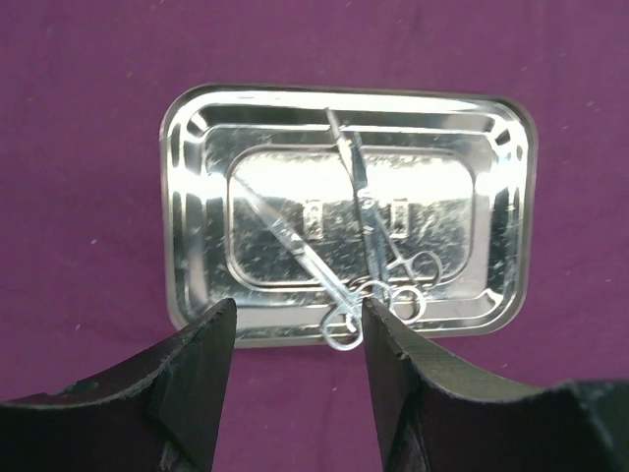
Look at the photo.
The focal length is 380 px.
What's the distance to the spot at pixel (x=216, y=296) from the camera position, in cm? 25.2 cm.
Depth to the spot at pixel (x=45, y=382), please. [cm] 24.2 cm.
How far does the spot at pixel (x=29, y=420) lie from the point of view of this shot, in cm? 4.3 cm.
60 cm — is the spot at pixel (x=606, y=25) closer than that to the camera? Yes.
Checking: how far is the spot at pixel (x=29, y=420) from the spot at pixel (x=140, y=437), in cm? 2.6 cm.
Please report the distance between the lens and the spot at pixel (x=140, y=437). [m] 0.065 m.
